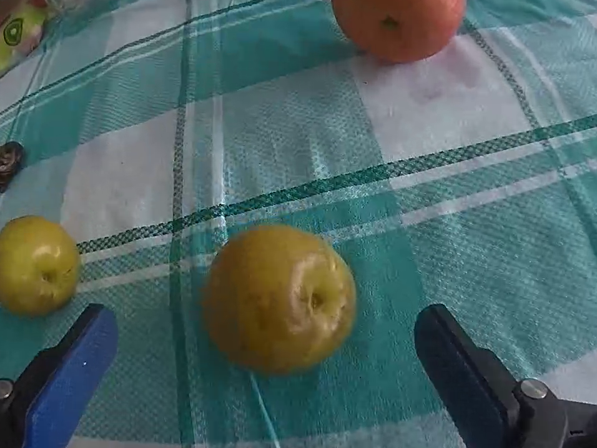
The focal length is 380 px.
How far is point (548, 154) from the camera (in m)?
0.13
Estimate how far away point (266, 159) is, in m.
0.18
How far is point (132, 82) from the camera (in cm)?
24.5
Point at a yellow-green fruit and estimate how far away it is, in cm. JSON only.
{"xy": [277, 293], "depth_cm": 10.0}
